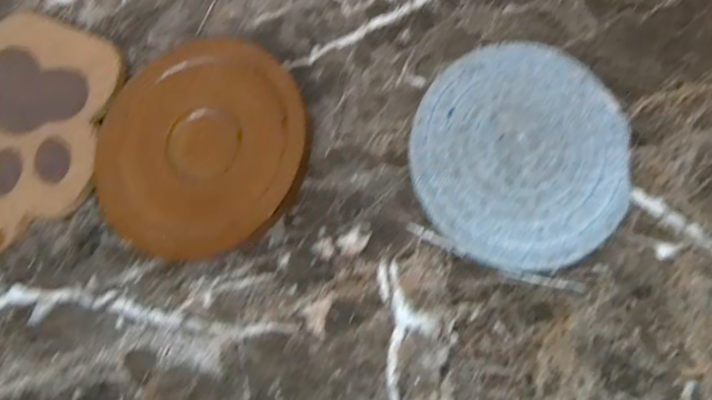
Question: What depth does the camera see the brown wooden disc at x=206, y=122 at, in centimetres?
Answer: 31.8 cm.

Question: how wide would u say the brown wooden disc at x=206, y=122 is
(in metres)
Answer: 0.108 m.

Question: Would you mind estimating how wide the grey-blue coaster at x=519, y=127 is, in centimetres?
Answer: 10.4 cm.

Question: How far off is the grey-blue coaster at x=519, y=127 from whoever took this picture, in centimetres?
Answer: 30.2 cm.

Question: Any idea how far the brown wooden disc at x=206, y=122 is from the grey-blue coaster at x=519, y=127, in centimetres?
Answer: 15.9 cm.

